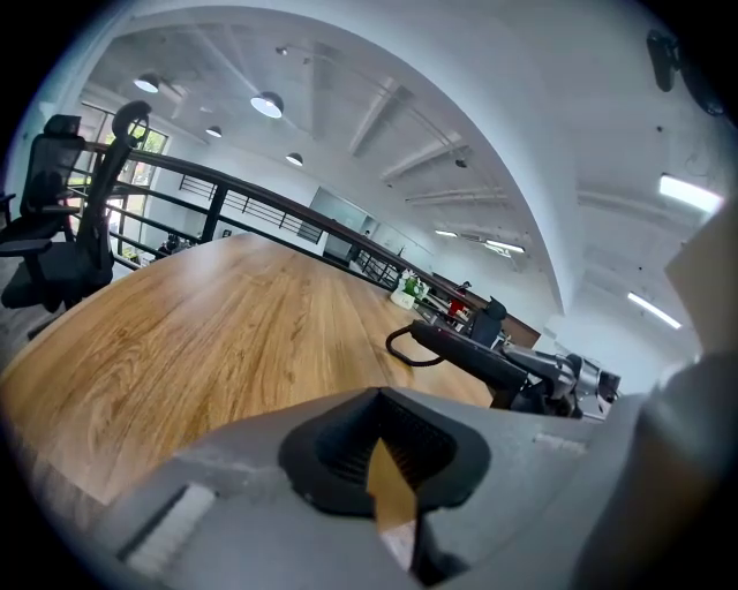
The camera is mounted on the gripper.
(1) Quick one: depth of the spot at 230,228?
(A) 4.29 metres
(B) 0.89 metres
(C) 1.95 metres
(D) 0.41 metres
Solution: (A) 4.29 metres
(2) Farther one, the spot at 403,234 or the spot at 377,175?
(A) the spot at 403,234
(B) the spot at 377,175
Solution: (A) the spot at 403,234
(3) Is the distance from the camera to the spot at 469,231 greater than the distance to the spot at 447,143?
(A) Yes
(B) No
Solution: (A) Yes
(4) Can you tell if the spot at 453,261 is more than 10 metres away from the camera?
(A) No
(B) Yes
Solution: (A) No
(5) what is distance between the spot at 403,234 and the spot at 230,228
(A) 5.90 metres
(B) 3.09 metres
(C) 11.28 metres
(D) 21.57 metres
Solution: (A) 5.90 metres
